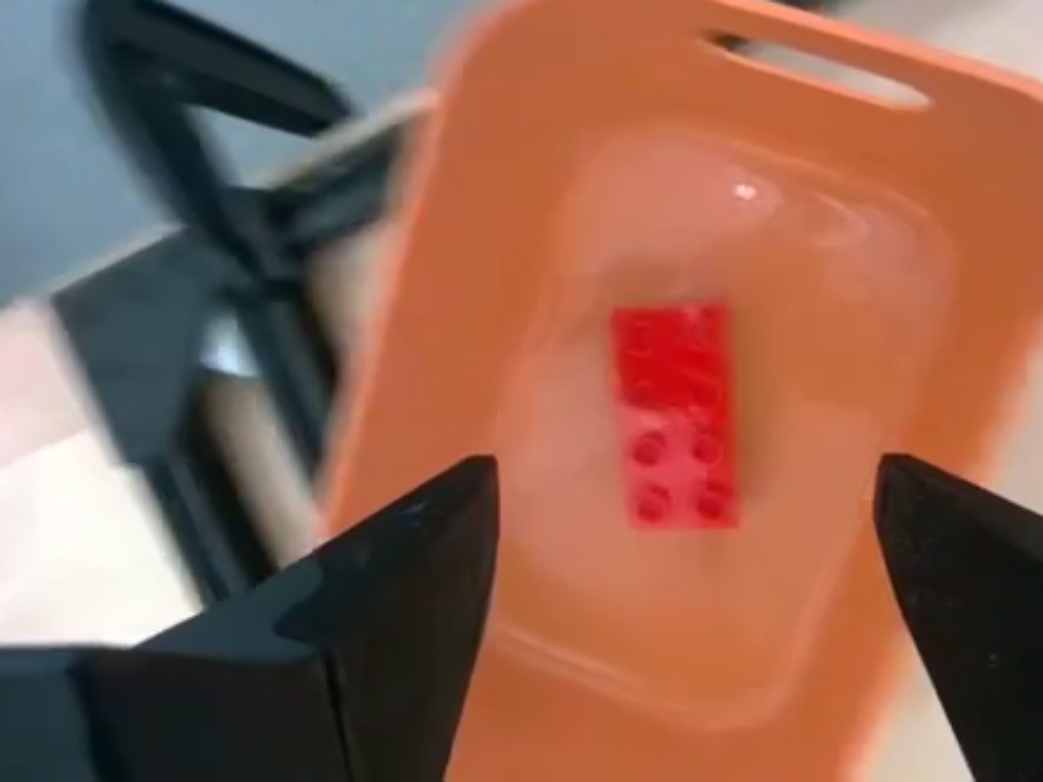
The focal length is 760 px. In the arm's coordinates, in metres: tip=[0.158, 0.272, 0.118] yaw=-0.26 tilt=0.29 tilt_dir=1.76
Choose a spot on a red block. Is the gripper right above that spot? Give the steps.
Red block: pixel (680, 414)
Going straight down, the gripper lands at: (704, 407)
Offset right in the picture ≈ -0.007 m
Offset up in the picture ≈ -0.002 m
Picture right, in the arm's axes = (cos(yaw), sin(yaw)) = (cos(-0.26), sin(-0.26)) = (0.966, -0.257)
Picture up, in the arm's axes = (-sin(yaw), cos(yaw)) = (0.257, 0.966)
Move = offset right × picture right + offset up × picture up = -0.007 × (0.966, -0.257) + (-0.002) × (0.257, 0.966) = (-0.007, 0.000) m
Goal = tip + move = (0.158, 0.272) + (-0.007, 0.000) = (0.151, 0.272) m
Distance to move = √((-0.007)² + 0.000²) = 0.007 m
Lined up (within 0.02 m)? 0.007 < 0.02, so yes
